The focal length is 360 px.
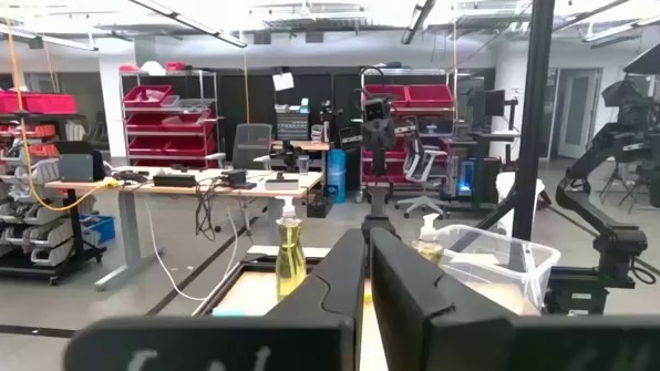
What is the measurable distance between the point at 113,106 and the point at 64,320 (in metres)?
4.213

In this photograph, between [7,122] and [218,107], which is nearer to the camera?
[7,122]

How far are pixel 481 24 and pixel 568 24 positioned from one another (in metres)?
1.386

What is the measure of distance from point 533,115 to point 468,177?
3.671m

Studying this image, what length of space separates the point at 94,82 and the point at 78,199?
12.369 feet

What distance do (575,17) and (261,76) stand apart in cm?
454.9

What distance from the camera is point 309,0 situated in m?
4.617

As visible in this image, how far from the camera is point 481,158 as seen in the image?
4.047m

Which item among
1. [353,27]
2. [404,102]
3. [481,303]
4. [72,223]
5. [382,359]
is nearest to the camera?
[481,303]

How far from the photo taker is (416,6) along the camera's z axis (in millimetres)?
4337

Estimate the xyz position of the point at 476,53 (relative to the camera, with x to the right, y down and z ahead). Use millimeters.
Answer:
(2114, -1898, 5094)

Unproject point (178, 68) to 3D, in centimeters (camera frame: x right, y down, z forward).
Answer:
(-199.9, -155.4, 475.4)

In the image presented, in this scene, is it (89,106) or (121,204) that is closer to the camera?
(121,204)

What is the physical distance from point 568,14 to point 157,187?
5780 millimetres

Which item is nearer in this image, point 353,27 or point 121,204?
point 121,204

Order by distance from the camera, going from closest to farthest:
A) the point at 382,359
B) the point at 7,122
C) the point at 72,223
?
1. the point at 382,359
2. the point at 7,122
3. the point at 72,223

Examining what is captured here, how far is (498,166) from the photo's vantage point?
13.139 ft

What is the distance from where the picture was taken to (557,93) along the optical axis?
18.119 feet

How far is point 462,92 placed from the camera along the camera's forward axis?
4.966 m

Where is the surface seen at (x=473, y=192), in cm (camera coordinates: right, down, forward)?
(169.2, 7.8, 418.7)

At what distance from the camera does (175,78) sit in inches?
191.90

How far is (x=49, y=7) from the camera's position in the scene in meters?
5.017

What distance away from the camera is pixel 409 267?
7.7cm
